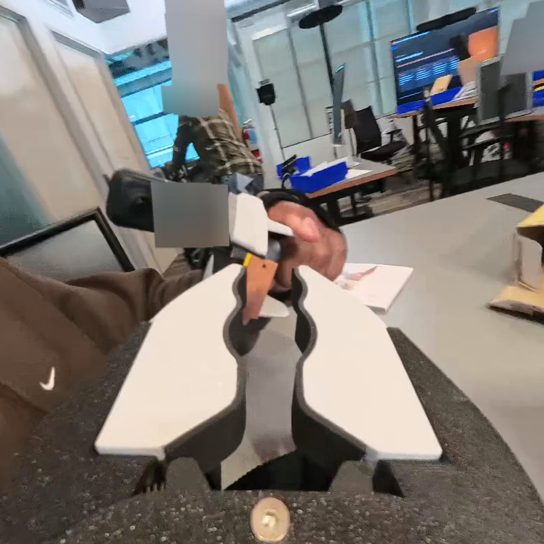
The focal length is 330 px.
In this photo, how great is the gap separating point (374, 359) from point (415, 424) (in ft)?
0.063

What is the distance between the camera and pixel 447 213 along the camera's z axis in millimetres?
743

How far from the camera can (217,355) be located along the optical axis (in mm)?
83

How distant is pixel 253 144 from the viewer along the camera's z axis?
9.817ft

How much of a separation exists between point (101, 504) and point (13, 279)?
37.9cm

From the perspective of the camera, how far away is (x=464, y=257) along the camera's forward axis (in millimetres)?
538

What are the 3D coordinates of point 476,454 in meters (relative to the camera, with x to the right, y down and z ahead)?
(0.040, 0.035, 0.062)

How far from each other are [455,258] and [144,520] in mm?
592

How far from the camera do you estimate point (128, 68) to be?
454.3cm

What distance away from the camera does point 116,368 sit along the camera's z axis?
3.08 inches

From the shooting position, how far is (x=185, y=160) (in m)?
2.361

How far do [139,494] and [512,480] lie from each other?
67 millimetres

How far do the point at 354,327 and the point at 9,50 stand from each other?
3464 millimetres

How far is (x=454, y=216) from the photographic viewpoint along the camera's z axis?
0.709 m

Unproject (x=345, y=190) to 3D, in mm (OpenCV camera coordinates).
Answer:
(437, -470, 1972)

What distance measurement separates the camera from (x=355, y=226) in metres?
0.844

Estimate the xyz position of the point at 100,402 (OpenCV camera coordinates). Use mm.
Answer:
(-37, 28, 69)

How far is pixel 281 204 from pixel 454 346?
0.276m
